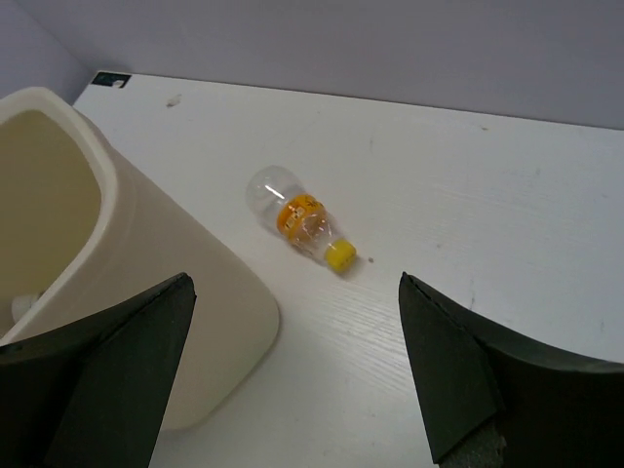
Q: What advance is still needed to bring the fingertips level with the yellow cap, in inches? No need to be exact. Leave out the unit.
A: 6
Q: Is the gripper more to the left than the yellow cap is? Reply YES or NO.
A: YES
